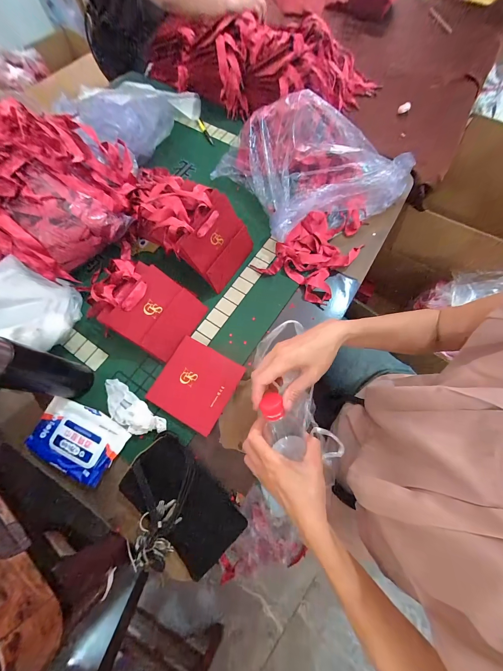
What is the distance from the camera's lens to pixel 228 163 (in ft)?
2.059

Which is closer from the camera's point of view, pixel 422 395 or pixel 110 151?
pixel 422 395

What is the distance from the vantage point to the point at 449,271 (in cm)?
81.5

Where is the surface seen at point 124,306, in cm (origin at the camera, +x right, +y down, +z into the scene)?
(-22.8, -5.2, 45.7)

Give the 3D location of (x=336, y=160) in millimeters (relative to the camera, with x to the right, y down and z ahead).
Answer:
(185, -380, 552)

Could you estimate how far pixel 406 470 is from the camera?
0.279m

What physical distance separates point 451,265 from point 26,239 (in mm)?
1094

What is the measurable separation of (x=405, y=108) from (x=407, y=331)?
0.720 meters

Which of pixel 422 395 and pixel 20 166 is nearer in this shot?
pixel 422 395

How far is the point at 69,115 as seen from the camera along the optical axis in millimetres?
526

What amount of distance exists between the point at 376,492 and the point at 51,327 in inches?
22.44

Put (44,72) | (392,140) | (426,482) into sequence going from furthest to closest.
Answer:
(44,72) > (392,140) > (426,482)

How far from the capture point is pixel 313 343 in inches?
13.04

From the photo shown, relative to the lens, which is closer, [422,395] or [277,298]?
[422,395]

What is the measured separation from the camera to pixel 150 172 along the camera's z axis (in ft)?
2.141

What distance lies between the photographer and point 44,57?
1.411 metres

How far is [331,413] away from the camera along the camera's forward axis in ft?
1.868

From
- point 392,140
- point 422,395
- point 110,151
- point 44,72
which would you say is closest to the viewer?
point 422,395

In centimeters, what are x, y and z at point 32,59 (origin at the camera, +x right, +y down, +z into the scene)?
(-120.1, -151.5, 140.0)

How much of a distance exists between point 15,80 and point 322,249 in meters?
1.816

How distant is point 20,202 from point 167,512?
1.913 feet

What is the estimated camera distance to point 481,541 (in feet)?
0.614

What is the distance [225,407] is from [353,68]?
0.987 metres
